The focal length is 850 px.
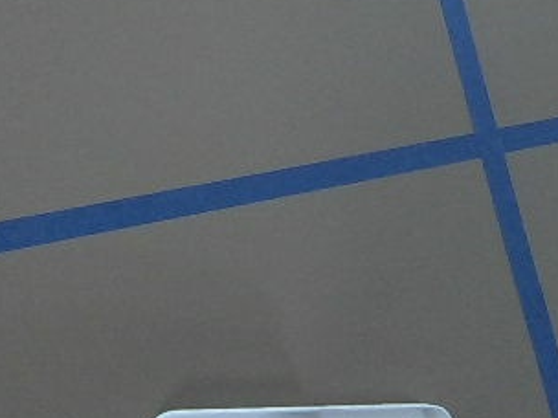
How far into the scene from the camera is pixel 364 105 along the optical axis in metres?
0.32

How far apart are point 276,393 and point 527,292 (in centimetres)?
10.4

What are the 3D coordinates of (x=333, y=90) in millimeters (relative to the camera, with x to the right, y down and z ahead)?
(20, -45, 319)

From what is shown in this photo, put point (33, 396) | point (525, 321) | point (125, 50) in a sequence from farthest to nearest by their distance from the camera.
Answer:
1. point (525, 321)
2. point (125, 50)
3. point (33, 396)

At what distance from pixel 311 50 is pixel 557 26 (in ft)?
0.35

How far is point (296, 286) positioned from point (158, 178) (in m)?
0.06

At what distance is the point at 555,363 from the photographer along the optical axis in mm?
324

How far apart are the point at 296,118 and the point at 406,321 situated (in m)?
0.08

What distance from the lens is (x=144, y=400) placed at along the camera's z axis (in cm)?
28.9

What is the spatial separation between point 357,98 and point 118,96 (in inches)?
3.48

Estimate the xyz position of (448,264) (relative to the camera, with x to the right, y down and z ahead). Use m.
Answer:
(0.063, 0.021, 0.320)

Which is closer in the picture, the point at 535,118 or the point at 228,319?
the point at 228,319

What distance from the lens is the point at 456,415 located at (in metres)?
0.31

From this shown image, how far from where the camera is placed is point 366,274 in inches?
12.28

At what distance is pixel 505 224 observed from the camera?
32.7cm

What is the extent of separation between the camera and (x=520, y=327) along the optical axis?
1.059 ft

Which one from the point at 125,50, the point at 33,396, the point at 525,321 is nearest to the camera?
the point at 33,396

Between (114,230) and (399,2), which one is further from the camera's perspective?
(399,2)

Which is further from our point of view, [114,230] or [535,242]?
[535,242]

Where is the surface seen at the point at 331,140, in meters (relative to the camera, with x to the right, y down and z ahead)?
(0.019, -0.026, 0.316)

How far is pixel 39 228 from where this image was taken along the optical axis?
28.8 centimetres

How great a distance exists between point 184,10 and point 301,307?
0.380 feet

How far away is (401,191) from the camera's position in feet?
1.05
